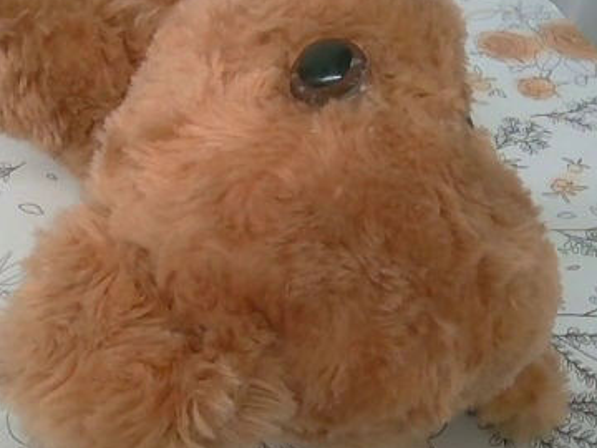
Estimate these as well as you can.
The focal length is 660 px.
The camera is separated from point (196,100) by thirteen centimetres.
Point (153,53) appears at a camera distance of sixteen centimetres.
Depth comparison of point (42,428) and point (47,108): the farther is point (47,108).
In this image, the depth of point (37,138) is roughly seventeen centimetres.
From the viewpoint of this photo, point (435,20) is fourteen centimetres away.
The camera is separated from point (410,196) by twelve centimetres.
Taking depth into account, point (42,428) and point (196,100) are seven centimetres apart.
